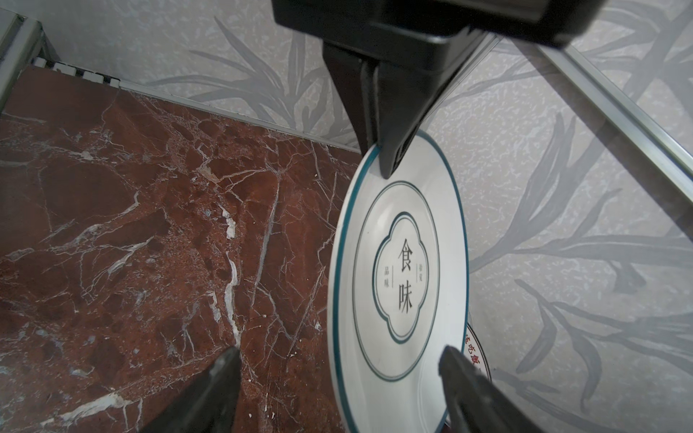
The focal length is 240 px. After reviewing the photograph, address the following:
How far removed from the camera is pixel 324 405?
30.9cm

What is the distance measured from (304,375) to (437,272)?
21.8cm

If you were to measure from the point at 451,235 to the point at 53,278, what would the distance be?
0.39 meters

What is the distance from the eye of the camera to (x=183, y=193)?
345 mm

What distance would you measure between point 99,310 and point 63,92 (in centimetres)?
28.7

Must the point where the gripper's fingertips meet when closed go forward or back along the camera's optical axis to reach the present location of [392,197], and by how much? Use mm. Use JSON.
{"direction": "forward", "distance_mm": 78}

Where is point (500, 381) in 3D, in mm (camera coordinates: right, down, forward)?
(343, 319, 510)

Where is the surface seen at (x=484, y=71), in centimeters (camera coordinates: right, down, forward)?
(34.1, -31.8, 56.3)

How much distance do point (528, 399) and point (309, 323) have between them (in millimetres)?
469

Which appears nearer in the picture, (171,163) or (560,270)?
(171,163)

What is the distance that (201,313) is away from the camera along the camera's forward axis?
28.8cm

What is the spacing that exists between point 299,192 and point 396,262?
32.1 centimetres

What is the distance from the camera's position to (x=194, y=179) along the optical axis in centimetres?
36.3

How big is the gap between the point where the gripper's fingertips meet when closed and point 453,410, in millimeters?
44

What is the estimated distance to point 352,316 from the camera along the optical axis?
0.12 m

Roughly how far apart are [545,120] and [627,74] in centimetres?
10.8

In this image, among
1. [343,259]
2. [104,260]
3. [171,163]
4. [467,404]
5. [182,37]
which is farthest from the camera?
[182,37]

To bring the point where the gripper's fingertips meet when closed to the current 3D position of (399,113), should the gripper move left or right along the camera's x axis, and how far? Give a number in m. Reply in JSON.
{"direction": "right", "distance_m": 0.025}

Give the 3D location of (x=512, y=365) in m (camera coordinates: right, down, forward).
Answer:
(0.357, 0.281, 0.497)

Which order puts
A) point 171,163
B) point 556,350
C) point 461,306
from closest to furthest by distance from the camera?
point 461,306 → point 171,163 → point 556,350

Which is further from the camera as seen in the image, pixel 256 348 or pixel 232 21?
pixel 232 21

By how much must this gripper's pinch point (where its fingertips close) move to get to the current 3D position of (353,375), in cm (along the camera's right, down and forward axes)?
(0.8, 1.6, 1.6)

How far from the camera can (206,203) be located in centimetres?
35.6

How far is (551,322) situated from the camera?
453 millimetres

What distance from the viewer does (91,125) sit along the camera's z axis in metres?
0.32

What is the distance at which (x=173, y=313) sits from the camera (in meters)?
0.27

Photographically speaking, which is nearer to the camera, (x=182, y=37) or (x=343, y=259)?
(x=343, y=259)
